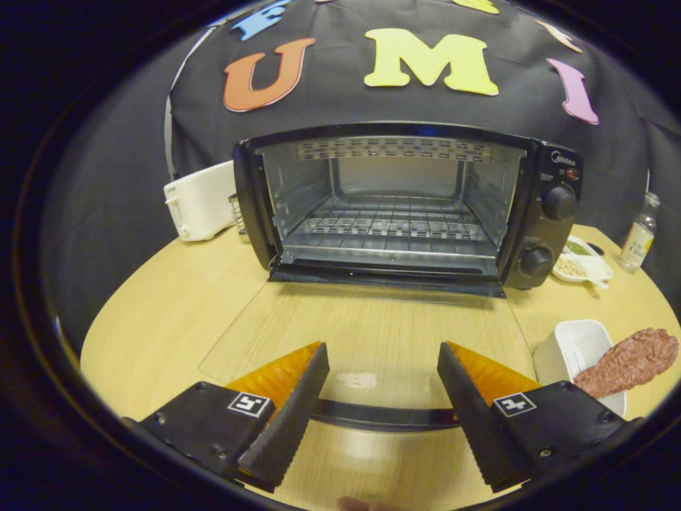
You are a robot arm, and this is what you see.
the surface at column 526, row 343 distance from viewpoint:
0.150 m.
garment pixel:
No garment in view.
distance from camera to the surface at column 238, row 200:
0.234 m.
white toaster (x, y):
column 198, row 203
